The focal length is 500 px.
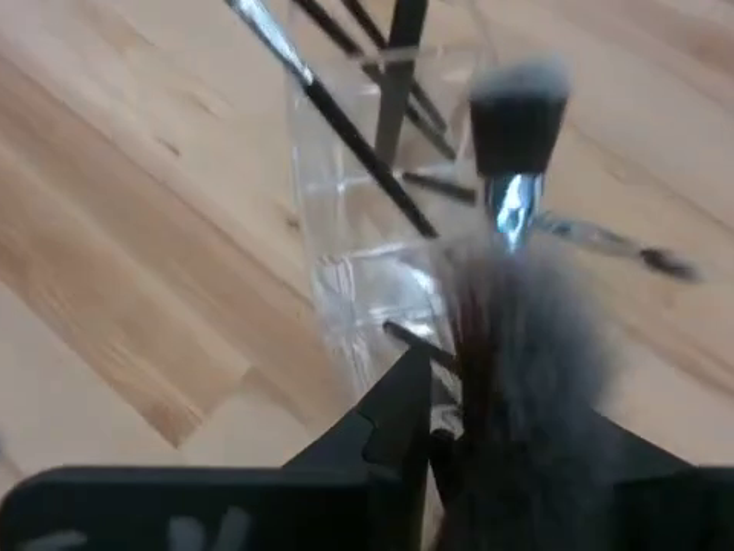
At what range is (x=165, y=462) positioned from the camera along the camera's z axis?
0.202 m

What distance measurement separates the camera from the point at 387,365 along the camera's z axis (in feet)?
0.670

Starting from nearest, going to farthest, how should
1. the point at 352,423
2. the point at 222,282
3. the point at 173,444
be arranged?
the point at 352,423, the point at 173,444, the point at 222,282

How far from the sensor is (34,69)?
0.886 feet

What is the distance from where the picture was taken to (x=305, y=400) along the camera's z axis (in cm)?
20.5

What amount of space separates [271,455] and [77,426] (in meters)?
0.080

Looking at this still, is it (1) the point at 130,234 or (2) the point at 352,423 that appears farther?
(1) the point at 130,234

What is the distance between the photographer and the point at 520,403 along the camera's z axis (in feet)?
0.248

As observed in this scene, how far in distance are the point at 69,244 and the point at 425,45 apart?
0.199 meters

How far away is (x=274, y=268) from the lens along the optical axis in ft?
0.739

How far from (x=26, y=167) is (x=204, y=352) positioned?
0.132 m

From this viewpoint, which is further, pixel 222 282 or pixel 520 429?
pixel 222 282

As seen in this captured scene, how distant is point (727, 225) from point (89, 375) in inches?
11.41

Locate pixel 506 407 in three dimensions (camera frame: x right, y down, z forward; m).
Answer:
(0.022, 0.021, 0.076)

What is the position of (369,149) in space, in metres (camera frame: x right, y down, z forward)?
(0.002, -0.058, 0.230)

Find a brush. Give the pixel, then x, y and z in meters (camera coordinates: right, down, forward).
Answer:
[517,169], at (0.035, -0.025, 0.113)

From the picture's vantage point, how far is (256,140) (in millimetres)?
248

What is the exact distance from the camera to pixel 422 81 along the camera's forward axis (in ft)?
0.828
